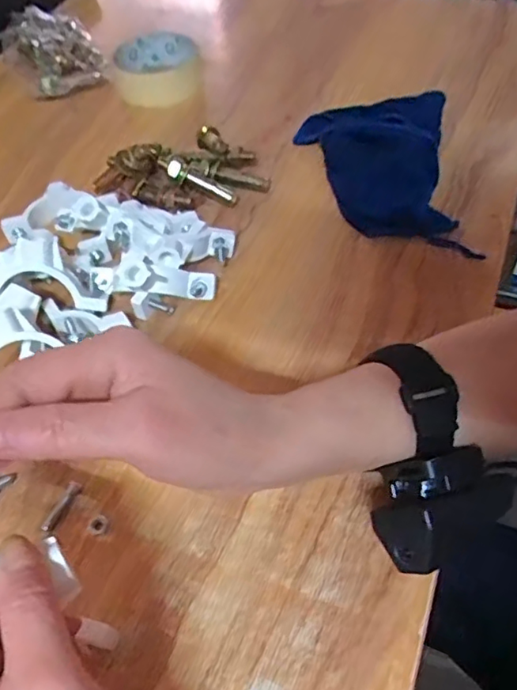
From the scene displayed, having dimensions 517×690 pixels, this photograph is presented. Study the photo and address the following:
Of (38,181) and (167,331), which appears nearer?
(167,331)

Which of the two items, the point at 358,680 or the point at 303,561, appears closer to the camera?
the point at 358,680

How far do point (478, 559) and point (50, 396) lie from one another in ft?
1.59

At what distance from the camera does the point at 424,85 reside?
791 mm

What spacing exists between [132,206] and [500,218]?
0.28m

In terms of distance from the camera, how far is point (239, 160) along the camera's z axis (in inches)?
18.95

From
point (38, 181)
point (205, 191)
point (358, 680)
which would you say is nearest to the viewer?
point (358, 680)

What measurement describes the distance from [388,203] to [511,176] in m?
0.11

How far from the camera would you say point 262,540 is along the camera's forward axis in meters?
0.28

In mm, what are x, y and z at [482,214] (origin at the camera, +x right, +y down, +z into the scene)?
(171, -97, 441)

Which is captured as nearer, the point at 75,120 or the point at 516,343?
the point at 516,343

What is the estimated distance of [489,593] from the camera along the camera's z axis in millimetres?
519

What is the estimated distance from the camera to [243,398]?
221mm

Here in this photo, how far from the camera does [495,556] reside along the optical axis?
533mm

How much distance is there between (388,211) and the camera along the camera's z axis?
0.42 meters

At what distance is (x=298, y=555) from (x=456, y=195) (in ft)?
1.04

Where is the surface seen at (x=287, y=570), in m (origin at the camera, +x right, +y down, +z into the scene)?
(0.014, 0.113, 0.270)

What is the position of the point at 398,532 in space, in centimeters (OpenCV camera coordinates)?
(6.2, 8.3, 24.3)

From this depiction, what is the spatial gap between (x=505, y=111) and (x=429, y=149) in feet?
0.37

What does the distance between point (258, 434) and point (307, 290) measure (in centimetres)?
19.9

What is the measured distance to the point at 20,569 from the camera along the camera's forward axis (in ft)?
0.62

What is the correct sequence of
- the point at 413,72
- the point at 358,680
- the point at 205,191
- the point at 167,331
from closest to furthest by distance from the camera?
the point at 358,680 → the point at 167,331 → the point at 205,191 → the point at 413,72

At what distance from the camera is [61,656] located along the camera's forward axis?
16.8 centimetres
